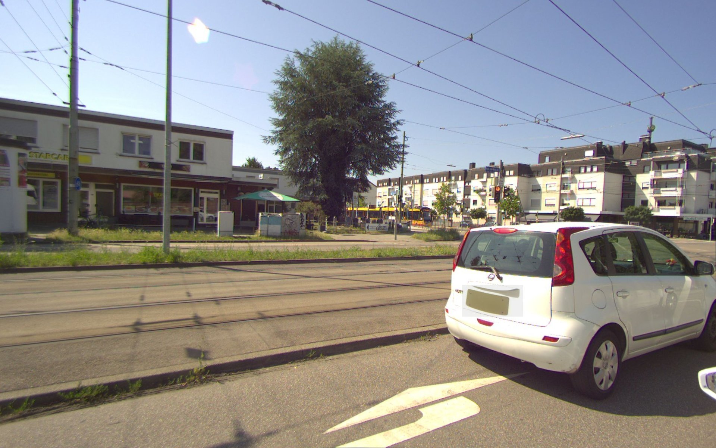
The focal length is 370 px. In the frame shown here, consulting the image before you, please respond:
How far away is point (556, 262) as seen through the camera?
10.7 ft

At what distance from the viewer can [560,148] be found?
2775 inches

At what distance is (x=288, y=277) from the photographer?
8.54m

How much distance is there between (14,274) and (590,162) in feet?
241

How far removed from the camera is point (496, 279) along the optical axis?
11.7 ft

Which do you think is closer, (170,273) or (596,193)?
(170,273)

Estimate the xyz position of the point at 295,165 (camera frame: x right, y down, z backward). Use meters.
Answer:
(-6.61, -5.95, -36.93)

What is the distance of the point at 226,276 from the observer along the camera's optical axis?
8.29 metres

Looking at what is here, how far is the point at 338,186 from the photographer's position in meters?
38.1

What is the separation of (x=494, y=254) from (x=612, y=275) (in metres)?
1.09

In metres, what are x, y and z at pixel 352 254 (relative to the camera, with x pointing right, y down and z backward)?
(-0.26, 0.90, -12.27)

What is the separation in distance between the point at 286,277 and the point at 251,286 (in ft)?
4.05

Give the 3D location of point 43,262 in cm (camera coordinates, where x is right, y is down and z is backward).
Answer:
(-717, 77, -830)

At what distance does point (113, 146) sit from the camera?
2308 cm

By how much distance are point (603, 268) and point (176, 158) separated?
26.5 metres

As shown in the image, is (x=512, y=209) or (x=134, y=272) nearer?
(x=134, y=272)

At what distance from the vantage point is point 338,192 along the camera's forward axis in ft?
127

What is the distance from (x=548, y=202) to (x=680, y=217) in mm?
19147

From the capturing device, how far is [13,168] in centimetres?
1570

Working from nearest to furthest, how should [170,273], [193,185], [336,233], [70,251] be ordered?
[170,273] → [70,251] → [336,233] → [193,185]

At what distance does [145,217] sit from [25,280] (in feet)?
68.3

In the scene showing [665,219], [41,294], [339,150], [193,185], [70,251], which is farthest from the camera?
[665,219]
